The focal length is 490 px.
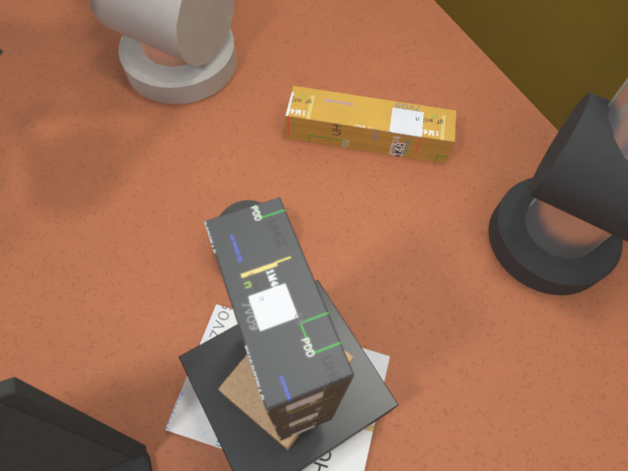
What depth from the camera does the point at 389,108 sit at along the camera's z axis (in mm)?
538

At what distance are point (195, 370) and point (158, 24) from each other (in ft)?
1.127

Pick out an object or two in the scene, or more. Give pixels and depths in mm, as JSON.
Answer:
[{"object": "box", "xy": [280, 317], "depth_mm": 206}]

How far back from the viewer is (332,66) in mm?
621

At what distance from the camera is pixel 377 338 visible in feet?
1.518

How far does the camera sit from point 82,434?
306 mm

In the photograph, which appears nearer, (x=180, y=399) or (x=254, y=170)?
(x=180, y=399)

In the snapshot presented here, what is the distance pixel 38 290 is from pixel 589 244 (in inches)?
20.54

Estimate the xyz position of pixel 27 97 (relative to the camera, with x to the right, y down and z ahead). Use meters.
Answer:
(-0.344, -0.166, 0.585)

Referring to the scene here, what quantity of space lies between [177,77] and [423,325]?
0.386 m

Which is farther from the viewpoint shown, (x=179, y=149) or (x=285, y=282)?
(x=179, y=149)

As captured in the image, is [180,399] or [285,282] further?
[180,399]

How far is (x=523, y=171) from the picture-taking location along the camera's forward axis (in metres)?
0.554

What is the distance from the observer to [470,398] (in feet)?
1.443

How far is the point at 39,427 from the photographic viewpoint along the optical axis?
0.888 ft

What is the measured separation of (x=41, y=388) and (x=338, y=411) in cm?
27.1

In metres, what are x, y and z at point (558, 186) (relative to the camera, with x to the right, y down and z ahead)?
(0.192, -0.039, 0.383)

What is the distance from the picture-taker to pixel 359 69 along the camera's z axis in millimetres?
619
